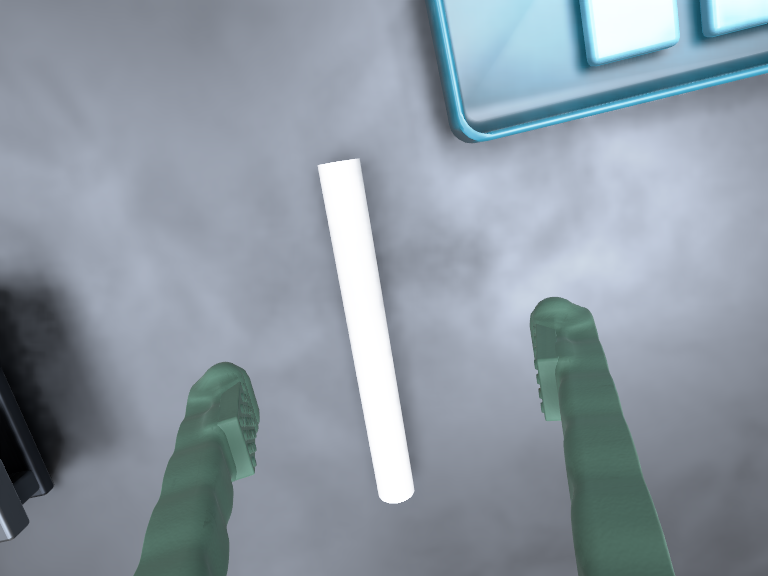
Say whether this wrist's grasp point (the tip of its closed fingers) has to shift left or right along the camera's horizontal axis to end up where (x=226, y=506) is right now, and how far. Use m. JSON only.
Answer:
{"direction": "left", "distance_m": 0.039}

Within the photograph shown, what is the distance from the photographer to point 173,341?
245 mm

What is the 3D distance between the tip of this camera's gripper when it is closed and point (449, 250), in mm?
77

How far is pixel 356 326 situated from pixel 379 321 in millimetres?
10

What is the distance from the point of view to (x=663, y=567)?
6.7 cm

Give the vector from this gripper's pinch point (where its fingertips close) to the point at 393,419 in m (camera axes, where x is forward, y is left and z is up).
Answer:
(0.062, -0.002, -0.035)

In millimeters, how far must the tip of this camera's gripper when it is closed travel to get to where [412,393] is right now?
82

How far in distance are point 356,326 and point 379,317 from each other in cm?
1.1

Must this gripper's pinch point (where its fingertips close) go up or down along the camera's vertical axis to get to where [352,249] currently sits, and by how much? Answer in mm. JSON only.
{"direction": "up", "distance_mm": 42}

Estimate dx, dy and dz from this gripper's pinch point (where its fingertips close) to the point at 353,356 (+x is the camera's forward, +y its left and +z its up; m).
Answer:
(0.060, 0.016, -0.006)

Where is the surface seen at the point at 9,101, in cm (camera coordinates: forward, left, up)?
(22.0, 16.1, 8.0)

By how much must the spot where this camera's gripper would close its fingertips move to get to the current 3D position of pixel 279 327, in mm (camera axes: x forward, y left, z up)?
(70, 52, 7)

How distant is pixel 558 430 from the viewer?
25.1cm

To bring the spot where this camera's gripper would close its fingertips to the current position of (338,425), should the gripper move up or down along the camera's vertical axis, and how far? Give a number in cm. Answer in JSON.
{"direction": "down", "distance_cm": 4.3}

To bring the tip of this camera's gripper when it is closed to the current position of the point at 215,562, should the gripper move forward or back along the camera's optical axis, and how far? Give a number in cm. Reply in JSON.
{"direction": "back", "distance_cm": 7.5}

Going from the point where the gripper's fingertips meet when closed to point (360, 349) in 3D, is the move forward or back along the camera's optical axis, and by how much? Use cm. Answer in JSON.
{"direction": "forward", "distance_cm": 5.4}

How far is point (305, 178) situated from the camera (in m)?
0.22

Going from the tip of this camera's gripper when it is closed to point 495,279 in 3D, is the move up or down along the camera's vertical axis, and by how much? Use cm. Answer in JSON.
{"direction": "up", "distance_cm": 2.9}

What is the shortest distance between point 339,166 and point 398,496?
0.15m

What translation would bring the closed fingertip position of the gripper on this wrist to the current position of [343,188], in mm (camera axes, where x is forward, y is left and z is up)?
(36, 19, 66)
